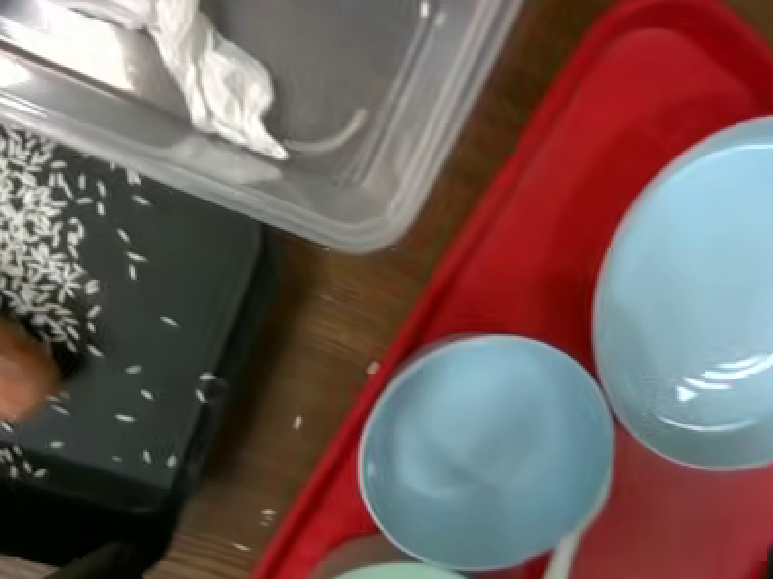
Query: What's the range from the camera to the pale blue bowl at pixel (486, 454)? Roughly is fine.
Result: 34 centimetres.
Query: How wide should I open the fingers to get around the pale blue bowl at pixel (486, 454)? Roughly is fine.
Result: 12 centimetres.
